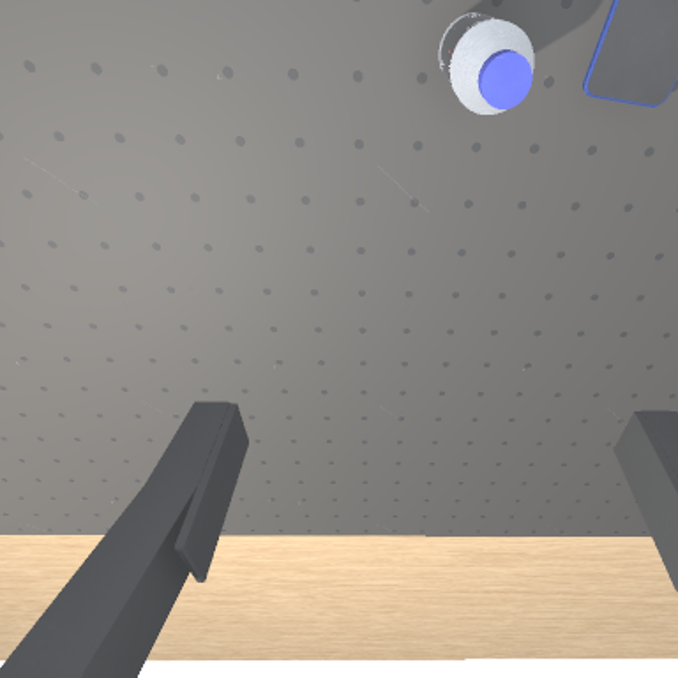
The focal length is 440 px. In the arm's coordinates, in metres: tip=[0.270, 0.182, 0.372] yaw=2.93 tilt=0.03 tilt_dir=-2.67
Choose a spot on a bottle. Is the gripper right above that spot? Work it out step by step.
Bottle: pixel (497, 73)
Spot straight below the gripper: (398, 99)
Offset right in the picture ≈ 0.055 m
Offset up in the picture ≈ 0.041 m
Picture right, in the arm's axes = (cos(yaw), sin(yaw)) = (cos(2.93), sin(2.93)) = (-0.978, 0.210)
Picture up, in the arm's axes = (-sin(yaw), cos(yaw)) = (-0.210, -0.978)
Move = offset right × picture right + offset up × picture up = 0.055 × (-0.978, 0.210) + 0.041 × (-0.210, -0.978) = (-0.062, -0.029) m
Goal = tip + move = (0.270, 0.182) + (-0.062, -0.029) = (0.208, 0.153) m
Length of the move = √((-0.062)² + (-0.029)²) = 0.068 m
Lined up (within 0.02 m)? 0.068 ≥ 0.02, so no
